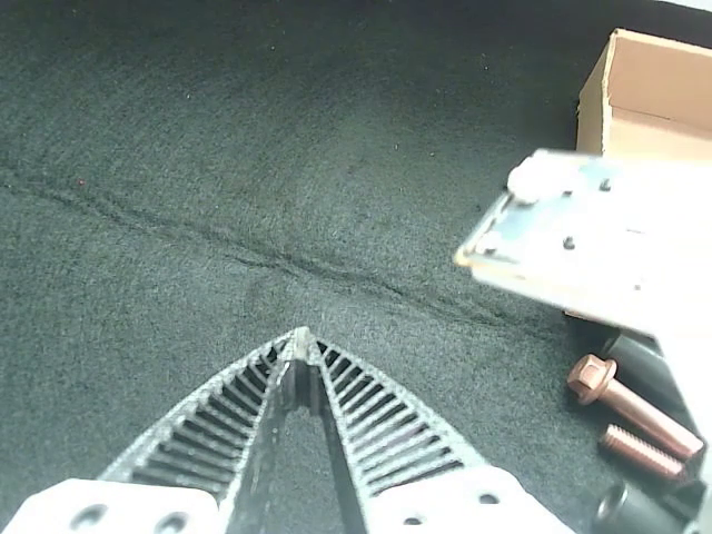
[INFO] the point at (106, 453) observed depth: 6.4 in.
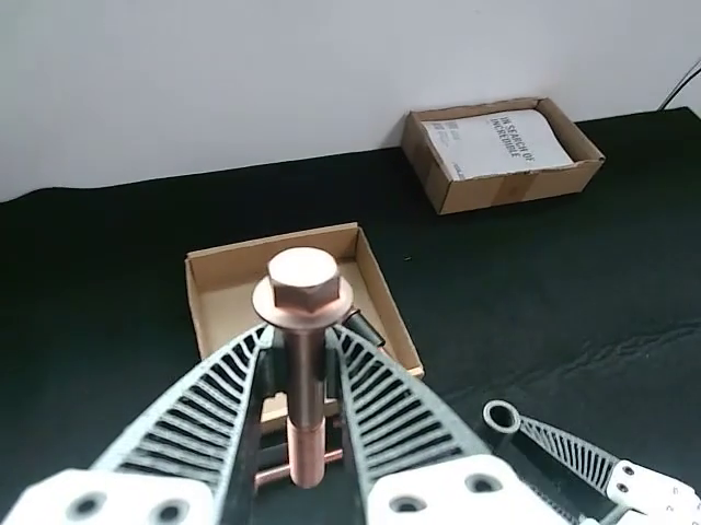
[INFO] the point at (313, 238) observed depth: 18.8 in.
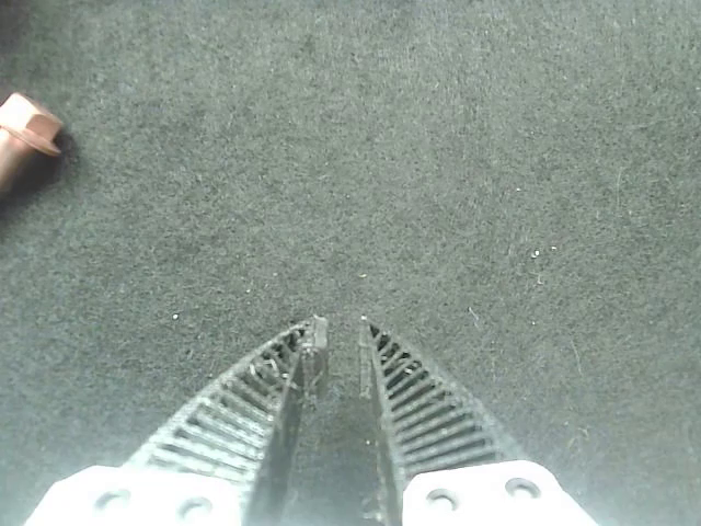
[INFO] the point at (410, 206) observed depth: 6.0 in.
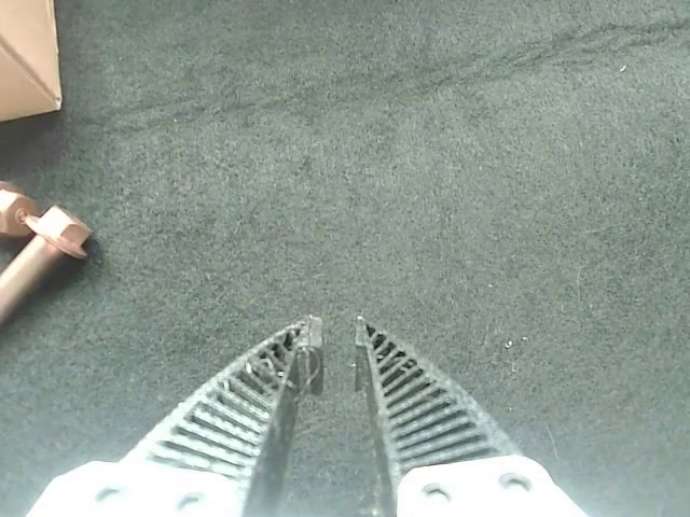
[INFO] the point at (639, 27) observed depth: 8.0 in.
